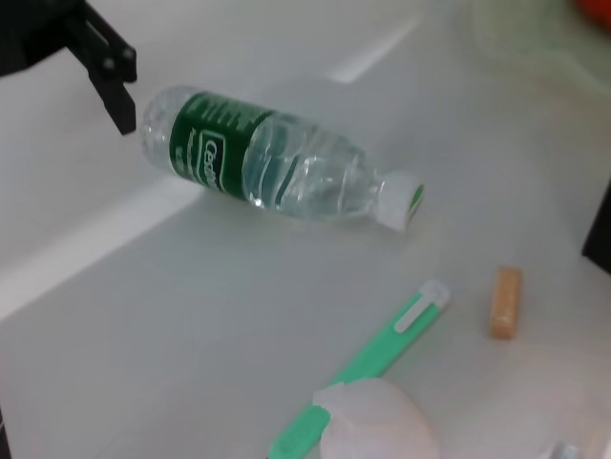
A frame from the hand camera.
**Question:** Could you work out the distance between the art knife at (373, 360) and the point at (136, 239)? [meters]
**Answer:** The distance is about 0.176 meters.

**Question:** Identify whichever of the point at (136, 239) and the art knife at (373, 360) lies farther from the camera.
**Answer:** The point at (136, 239), I'd say.

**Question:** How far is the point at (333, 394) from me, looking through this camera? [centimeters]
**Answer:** 29.9 centimeters or so.

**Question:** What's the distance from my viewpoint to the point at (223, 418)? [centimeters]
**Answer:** Looks like 30.7 centimeters.

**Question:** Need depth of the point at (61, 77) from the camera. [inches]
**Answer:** Close to 18.6 inches.

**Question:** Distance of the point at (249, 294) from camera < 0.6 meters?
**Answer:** yes

